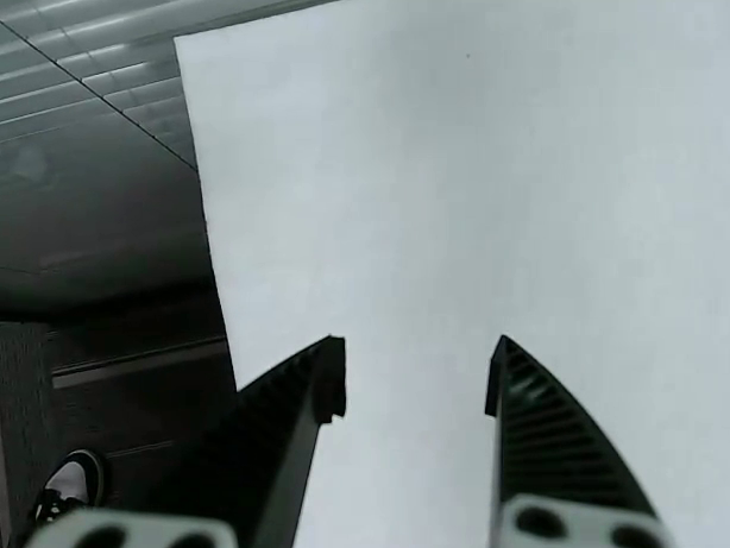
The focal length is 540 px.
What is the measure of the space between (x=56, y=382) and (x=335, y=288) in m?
1.028

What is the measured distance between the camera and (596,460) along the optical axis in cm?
8.7

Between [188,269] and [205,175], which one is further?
[188,269]

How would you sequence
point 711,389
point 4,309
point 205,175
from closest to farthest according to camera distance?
point 711,389
point 205,175
point 4,309

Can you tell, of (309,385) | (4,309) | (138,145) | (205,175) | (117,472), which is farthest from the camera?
(117,472)

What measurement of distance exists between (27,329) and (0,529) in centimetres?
39.5

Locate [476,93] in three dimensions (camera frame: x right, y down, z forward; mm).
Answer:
(52, -85, 252)

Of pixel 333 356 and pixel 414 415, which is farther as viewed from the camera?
pixel 414 415

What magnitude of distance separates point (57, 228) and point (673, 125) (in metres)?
0.579

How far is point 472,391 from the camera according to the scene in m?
0.235

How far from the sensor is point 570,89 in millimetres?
247

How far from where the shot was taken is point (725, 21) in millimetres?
242

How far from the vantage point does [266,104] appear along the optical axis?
0.863 feet

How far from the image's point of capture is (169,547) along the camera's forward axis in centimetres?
7.0

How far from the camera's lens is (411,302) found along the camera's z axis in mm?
243

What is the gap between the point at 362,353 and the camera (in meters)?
0.243

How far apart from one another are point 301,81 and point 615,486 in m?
0.231

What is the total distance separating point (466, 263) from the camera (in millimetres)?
242

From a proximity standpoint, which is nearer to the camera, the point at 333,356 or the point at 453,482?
the point at 333,356

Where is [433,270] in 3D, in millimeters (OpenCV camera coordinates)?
(31, -2, 244)

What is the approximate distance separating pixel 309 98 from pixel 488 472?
0.625ft

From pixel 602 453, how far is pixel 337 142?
0.652 feet

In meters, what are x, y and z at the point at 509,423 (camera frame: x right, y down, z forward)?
(0.026, 0.027, 0.096)
